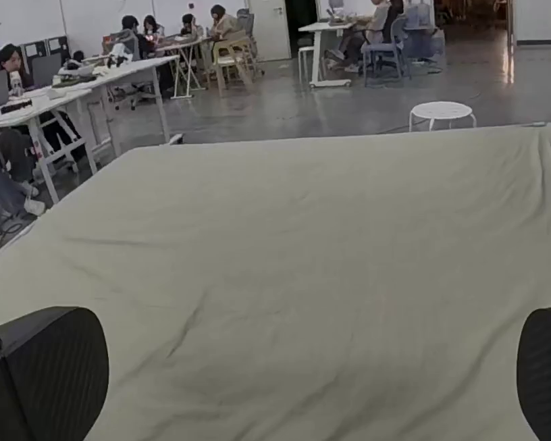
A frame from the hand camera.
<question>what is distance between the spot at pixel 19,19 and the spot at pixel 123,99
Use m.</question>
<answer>5.452 m</answer>
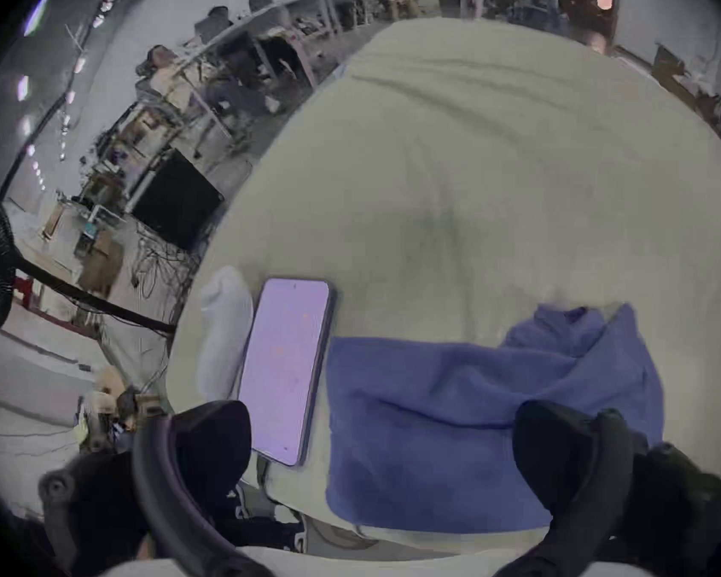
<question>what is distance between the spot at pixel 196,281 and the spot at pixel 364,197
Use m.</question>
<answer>0.231 m</answer>
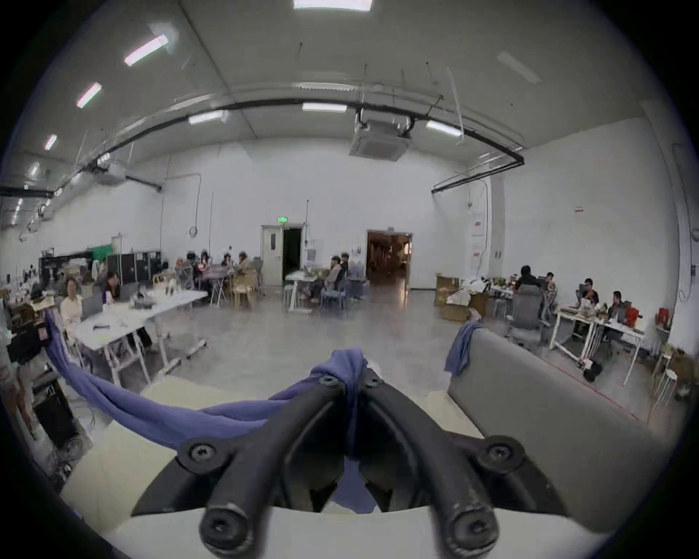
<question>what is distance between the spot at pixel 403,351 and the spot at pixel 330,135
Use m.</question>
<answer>6.778 m</answer>
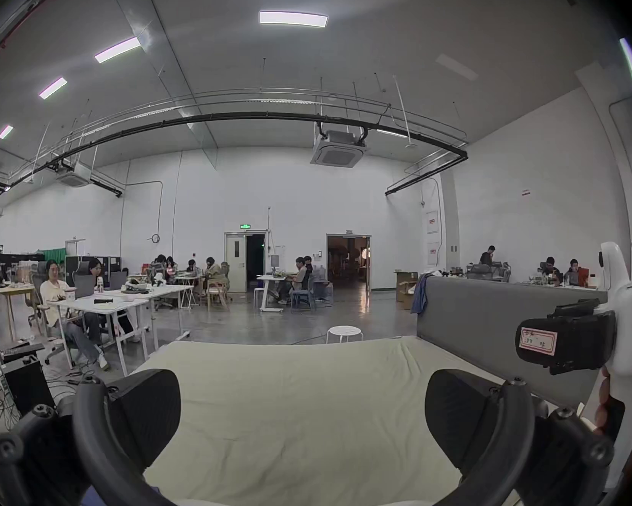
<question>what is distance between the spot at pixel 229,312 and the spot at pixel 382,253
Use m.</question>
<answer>5.764 m</answer>
